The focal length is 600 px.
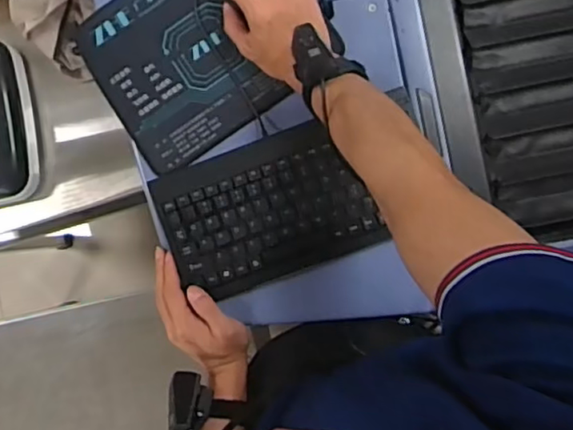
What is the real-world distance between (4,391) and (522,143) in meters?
0.87

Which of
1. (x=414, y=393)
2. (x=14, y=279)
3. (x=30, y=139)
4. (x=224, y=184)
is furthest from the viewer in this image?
(x=14, y=279)

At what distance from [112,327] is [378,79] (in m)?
0.58

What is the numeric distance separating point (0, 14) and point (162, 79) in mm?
485

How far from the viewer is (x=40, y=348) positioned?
0.97m

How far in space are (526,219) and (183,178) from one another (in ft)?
1.24

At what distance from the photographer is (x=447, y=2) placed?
66.7cm

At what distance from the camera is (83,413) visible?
3.177 ft

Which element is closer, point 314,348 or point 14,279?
point 314,348

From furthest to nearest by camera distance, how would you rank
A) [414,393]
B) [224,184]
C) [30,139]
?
1. [30,139]
2. [224,184]
3. [414,393]

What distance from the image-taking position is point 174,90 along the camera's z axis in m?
0.67

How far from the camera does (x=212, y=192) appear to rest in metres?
0.64

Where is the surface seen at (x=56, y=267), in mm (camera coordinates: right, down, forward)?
(-623, 143, 1602)

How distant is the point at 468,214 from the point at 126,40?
0.47 metres

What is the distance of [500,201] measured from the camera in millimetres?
661

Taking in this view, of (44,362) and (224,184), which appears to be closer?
(224,184)

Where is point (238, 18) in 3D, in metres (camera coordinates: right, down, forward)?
(-0.051, -0.212, 0.642)

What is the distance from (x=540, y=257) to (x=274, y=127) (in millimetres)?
369

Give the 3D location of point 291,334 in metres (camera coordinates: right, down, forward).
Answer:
(0.006, 0.140, 0.703)

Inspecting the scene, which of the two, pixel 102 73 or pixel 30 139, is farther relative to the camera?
pixel 30 139

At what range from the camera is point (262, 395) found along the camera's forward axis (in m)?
0.65

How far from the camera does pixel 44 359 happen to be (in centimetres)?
96.9

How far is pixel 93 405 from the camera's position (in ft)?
3.15
